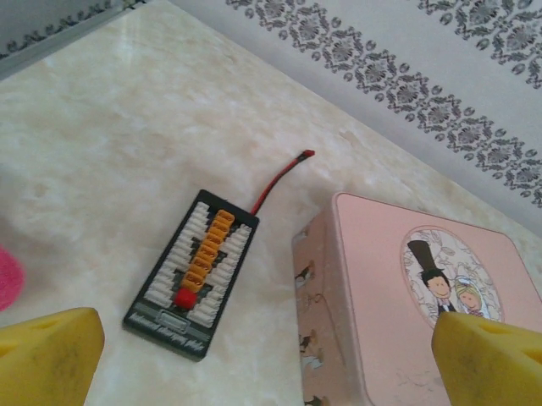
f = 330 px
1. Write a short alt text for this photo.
A black board with white and yellow connectors lies on a marbled surface beside a pink box with a cartoon couple on its lid.
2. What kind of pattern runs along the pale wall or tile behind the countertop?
Dark ornate floral bands
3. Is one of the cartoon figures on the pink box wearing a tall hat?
Yes, a tall dark hat
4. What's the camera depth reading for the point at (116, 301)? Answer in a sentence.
The camera is 26.2 cm from the point at (116, 301).
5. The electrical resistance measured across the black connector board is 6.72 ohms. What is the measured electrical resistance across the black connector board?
The resistance measured across the black connector board is 6.72 ohms.
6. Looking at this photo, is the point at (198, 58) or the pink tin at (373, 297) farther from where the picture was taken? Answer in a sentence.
The point at (198, 58) lies farther out.
